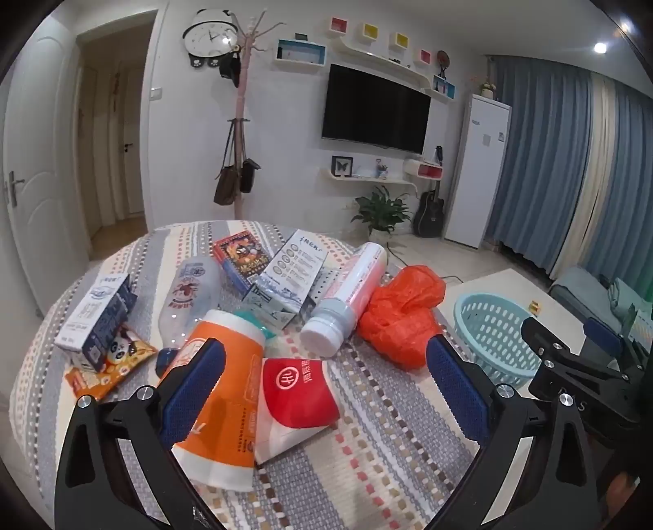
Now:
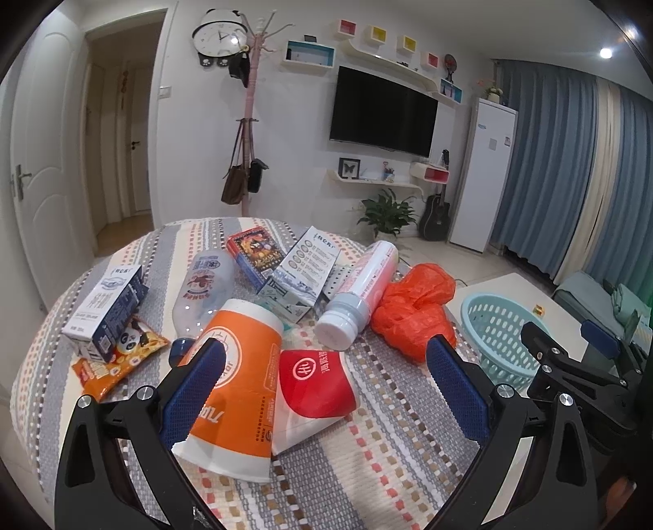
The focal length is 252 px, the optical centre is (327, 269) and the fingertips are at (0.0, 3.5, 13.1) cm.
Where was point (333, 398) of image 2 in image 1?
[315, 408]
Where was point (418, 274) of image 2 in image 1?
[407, 277]
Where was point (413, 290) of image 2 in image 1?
[401, 294]
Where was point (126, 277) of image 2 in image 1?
[114, 286]
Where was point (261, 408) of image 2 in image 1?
[242, 419]
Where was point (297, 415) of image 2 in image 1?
[280, 425]
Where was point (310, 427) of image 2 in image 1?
[294, 437]
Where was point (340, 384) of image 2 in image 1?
[323, 394]
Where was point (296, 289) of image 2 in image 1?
[281, 296]
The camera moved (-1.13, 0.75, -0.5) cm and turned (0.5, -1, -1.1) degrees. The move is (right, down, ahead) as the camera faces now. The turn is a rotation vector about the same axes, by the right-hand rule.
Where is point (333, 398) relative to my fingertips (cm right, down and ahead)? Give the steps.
In image 1: (315, 408)
Lens distortion: too large to triangulate
Depth ≈ 15.5 cm
Right of the camera ≈ 0.4 cm
Down from the camera ≈ 8.8 cm
Offset = (right, down, depth) - fingertips = (0.4, 8.8, 15.5) - (0.0, 3.5, 13.1) = (0.4, 5.3, 2.4) cm
Between the fingers? no
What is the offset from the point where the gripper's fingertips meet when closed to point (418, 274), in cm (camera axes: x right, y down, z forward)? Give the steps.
In image 1: (407, 277)
Lens distortion: small
With the camera's turn undone = (407, 277) rotated by (-0.5, 1, 1.1) degrees = (412, 281)
Disparity in y = 281 - 274 = 7 px, too small to triangulate
Depth ≈ 27.8 cm
Right of the camera ≈ 10.6 cm
Down from the camera ≈ 0.6 cm
Offset = (right, down, depth) - fingertips = (10.6, 0.6, 27.8) - (0.0, 3.5, 13.1) = (10.6, -2.9, 14.7) cm
Between the fingers? no
